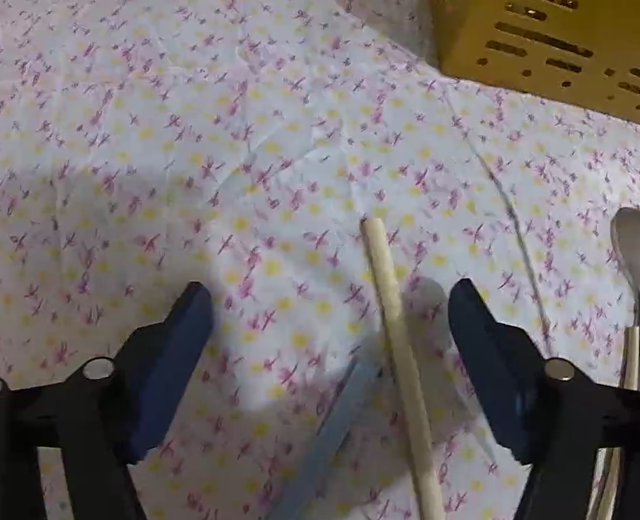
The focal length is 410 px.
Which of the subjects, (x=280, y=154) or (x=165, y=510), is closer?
(x=165, y=510)

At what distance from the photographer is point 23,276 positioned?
119 mm

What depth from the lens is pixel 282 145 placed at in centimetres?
14.2

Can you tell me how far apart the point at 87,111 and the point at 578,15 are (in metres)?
0.202

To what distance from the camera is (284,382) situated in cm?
11.9

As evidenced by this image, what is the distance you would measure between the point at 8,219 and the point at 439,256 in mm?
159

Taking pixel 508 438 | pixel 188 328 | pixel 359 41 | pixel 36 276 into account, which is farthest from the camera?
pixel 359 41

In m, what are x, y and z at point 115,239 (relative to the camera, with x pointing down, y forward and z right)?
(-0.004, 0.126, -0.068)

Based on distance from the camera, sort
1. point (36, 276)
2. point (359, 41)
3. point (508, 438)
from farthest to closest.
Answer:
point (359, 41) > point (36, 276) > point (508, 438)

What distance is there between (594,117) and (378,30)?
11.8cm

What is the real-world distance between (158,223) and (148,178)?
18mm

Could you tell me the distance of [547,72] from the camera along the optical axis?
0.492ft

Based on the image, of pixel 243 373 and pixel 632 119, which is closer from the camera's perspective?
pixel 243 373

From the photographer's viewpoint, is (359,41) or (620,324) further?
(359,41)

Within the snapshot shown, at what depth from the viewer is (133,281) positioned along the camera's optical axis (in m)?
0.123

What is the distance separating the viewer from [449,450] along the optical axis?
117 mm

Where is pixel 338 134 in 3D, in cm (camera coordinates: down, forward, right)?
(-4.6, 14.6, 0.7)

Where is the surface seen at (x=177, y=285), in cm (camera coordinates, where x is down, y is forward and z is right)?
(0.9, 12.5, -4.5)

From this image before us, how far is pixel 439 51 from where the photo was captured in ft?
0.532

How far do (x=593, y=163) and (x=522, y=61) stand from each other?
5.7cm

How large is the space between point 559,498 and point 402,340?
0.261ft

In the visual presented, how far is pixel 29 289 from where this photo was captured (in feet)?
0.388

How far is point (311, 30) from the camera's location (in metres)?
0.161
